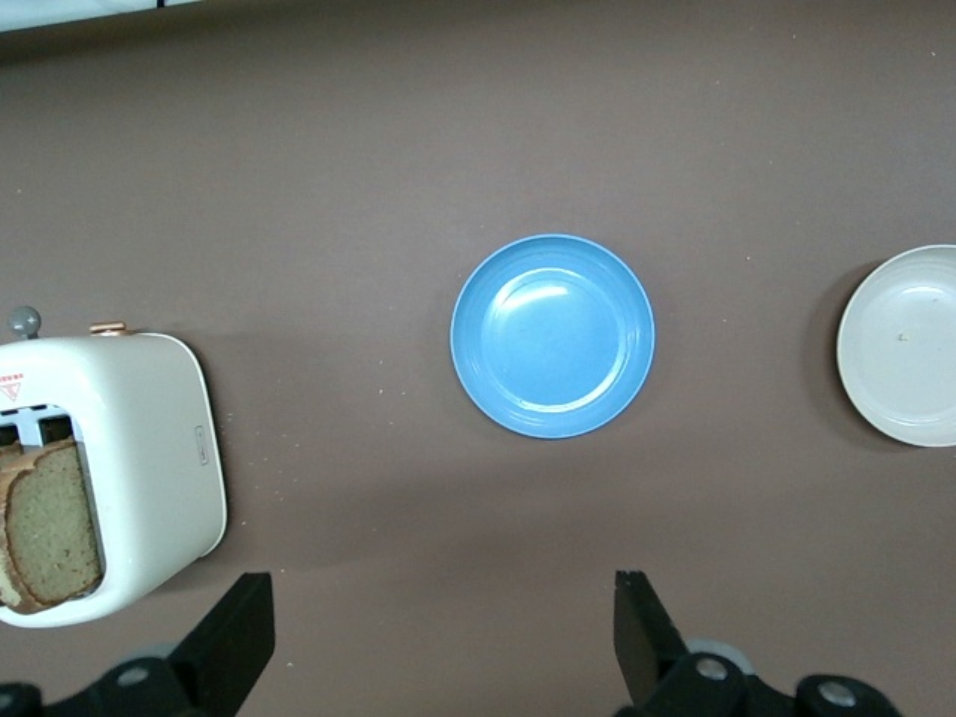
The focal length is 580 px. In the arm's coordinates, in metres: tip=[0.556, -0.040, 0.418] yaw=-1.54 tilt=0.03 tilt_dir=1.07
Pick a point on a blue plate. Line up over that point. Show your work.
Blue plate: pixel (553, 336)
Going straight down, the gripper lands at: (484, 397)
Offset right in the image ≈ 0.070 m
Offset up in the image ≈ 0.058 m
Image right, in the arm's axes = (cos(yaw), sin(yaw)) = (cos(-1.54), sin(-1.54)) = (0.031, -1.000)
Image up, in the arm's axes = (-sin(yaw), cos(yaw)) = (1.000, 0.031)
Move = offset right × image right + offset up × image up = 0.070 × (0.031, -1.000) + 0.058 × (1.000, 0.031) = (0.060, -0.068) m
Goal = tip + move = (0.556, -0.040) + (0.060, -0.068) = (0.616, -0.108) m
Length of the move = √(0.060² + (-0.068)²) = 0.091 m
Lined up before moving (within 0.02 m)? 0.091 ≥ 0.02, so no
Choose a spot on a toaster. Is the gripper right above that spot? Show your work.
Toaster: pixel (144, 447)
Going straight down, the gripper lands at: (484, 397)
Offset right in the image ≈ -0.276 m
Offset up in the image ≈ -0.023 m
Image right, in the arm's axes = (cos(yaw), sin(yaw)) = (cos(-1.54), sin(-1.54)) = (0.031, -1.000)
Image up, in the arm's axes = (-sin(yaw), cos(yaw)) = (1.000, 0.031)
Move = offset right × image right + offset up × image up = -0.276 × (0.031, -1.000) + (-0.023) × (1.000, 0.031) = (-0.032, 0.275) m
Goal = tip + move = (0.556, -0.040) + (-0.032, 0.275) = (0.524, 0.235) m
Length of the move = √((-0.032)² + 0.275²) = 0.277 m
Lined up (within 0.02 m)? 0.277 ≥ 0.02, so no
